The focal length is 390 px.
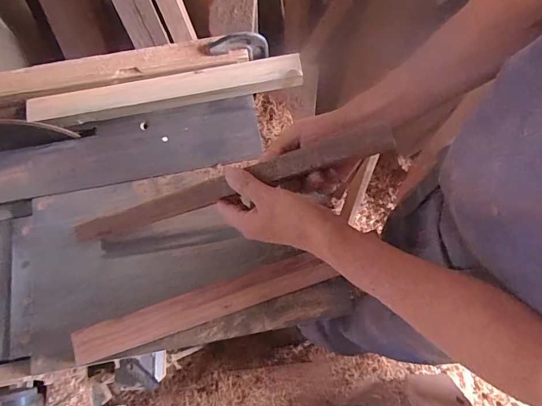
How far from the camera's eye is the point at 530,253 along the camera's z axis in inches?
11.95

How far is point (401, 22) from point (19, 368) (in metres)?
1.13

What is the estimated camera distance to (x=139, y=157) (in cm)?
64.0

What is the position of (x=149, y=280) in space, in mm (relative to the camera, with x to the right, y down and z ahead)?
(-181, 114, 579)

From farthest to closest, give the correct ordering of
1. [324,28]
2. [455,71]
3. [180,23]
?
[324,28] → [180,23] → [455,71]

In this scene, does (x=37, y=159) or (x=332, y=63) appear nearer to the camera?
(x=37, y=159)

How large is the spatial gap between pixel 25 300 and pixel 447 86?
64.2 cm

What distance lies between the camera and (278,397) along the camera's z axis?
110.6 centimetres

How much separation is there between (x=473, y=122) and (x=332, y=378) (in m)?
0.94

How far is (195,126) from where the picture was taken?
0.65 meters

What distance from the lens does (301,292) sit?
56.1 centimetres

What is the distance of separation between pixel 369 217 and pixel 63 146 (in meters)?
0.96

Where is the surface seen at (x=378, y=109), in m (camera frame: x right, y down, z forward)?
(0.124, -0.109, 0.445)

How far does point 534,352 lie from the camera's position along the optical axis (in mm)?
304

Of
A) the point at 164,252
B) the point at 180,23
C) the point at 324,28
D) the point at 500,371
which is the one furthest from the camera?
the point at 324,28

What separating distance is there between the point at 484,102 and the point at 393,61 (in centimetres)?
82.2

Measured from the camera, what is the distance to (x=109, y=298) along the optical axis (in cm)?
57.6

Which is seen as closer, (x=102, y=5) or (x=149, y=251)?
(x=149, y=251)

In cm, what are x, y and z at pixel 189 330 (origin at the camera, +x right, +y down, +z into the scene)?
(-11.6, 18.0, 55.4)

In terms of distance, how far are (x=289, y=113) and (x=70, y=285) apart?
2.470ft

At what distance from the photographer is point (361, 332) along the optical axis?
2.669 ft

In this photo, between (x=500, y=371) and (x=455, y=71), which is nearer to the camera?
(x=500, y=371)

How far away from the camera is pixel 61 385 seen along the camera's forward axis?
27.80 inches
